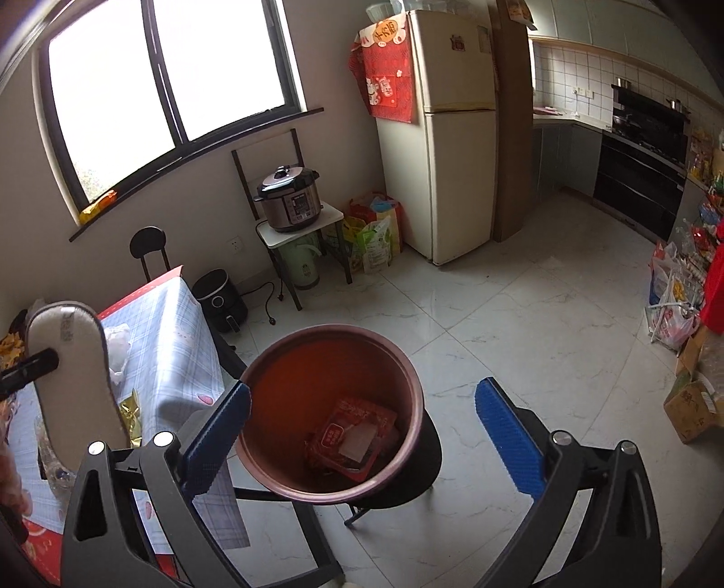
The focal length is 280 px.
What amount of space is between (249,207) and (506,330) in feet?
4.878

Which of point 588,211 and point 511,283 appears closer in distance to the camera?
point 511,283

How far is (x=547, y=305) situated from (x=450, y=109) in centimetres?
108.1

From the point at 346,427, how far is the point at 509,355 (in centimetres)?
92.0

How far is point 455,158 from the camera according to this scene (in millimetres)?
1151

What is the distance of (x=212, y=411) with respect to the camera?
86mm

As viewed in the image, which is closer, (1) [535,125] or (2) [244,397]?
(2) [244,397]

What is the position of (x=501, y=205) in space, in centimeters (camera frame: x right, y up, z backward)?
(86.5, 58.6, -148.2)

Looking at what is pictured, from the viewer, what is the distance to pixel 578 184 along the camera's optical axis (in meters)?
1.941

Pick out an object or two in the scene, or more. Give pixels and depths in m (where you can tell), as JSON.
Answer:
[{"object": "fridge", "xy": [457, 135], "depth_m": 1.076}, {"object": "red snack packet", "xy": [352, 438], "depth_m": 0.446}, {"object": "insoles", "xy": [72, 371]}, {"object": "cooker stand", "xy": [330, 218], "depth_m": 1.288}, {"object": "black stool", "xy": [407, 479], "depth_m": 0.458}, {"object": "bin", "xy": [281, 357], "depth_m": 0.416}]

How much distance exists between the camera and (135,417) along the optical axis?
0.275m

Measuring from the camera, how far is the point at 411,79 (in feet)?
2.987

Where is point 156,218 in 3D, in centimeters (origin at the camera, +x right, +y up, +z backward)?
(-107.8, 43.6, -113.8)

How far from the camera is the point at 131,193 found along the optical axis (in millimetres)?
976

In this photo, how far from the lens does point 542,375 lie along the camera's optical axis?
0.974 metres

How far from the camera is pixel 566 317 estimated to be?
3.759 ft

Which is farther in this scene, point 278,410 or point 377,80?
point 377,80

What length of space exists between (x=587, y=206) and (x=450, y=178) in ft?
6.151
